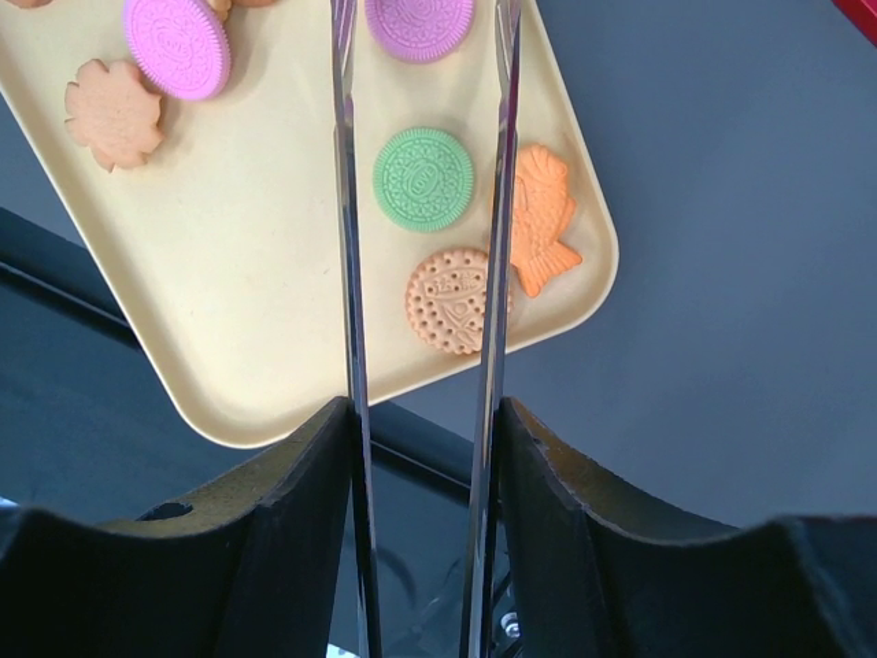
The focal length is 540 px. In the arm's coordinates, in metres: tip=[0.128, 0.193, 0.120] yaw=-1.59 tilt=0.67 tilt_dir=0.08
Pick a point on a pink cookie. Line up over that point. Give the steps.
Pink cookie: pixel (178, 41)
Spot straight below the gripper: (444, 334)
Gap right in the picture ≈ -0.107 m
Gap up in the picture ≈ 0.120 m
Picture right, in the arm's axes = (cos(yaw), sin(yaw)) = (cos(-1.59), sin(-1.59)) = (-0.019, -1.000)
Picture up, in the arm's axes = (-sin(yaw), cos(yaw)) = (1.000, -0.019)
Move = gap right × picture right + gap up × picture up = -0.107 × (-0.019, -1.000) + 0.120 × (1.000, -0.019) = (0.122, 0.105) m
Target = tip + move = (0.128, 0.193) + (0.122, 0.105) = (0.250, 0.298) m
Length of the move = √(0.122² + 0.105²) = 0.161 m
Lined up before the move (within 0.02 m)? 0.161 ≥ 0.02, so no
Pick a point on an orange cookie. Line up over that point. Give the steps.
Orange cookie: pixel (543, 209)
Spot straight below the gripper: (444, 334)
Gap right in the picture ≈ 0.041 m
Gap up in the picture ≈ 0.056 m
Picture right, in the arm's axes = (cos(yaw), sin(yaw)) = (cos(-1.59), sin(-1.59)) = (-0.019, -1.000)
Picture up, in the arm's axes = (-sin(yaw), cos(yaw)) = (1.000, -0.019)
Move = gap right × picture right + gap up × picture up = 0.041 × (-0.019, -1.000) + 0.056 × (1.000, -0.019) = (0.055, -0.042) m
Target = tip + move = (0.128, 0.193) + (0.055, -0.042) = (0.183, 0.151) m
Length of the move = √(0.055² + (-0.042)²) = 0.069 m
Lined up before the move (within 0.02 m)? 0.069 ≥ 0.02, so no
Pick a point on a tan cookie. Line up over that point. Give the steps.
Tan cookie: pixel (114, 113)
Spot straight below the gripper: (444, 334)
Gap right in the picture ≈ -0.141 m
Gap up in the picture ≈ 0.094 m
Picture right, in the arm's axes = (cos(yaw), sin(yaw)) = (cos(-1.59), sin(-1.59)) = (-0.019, -1.000)
Picture up, in the arm's axes = (-sin(yaw), cos(yaw)) = (1.000, -0.019)
Move = gap right × picture right + gap up × picture up = -0.141 × (-0.019, -1.000) + 0.094 × (1.000, -0.019) = (0.097, 0.139) m
Target = tip + move = (0.128, 0.193) + (0.097, 0.139) = (0.225, 0.332) m
Length of the move = √(0.097² + 0.139²) = 0.169 m
Lined up before the move (within 0.02 m)? 0.169 ≥ 0.02, so no
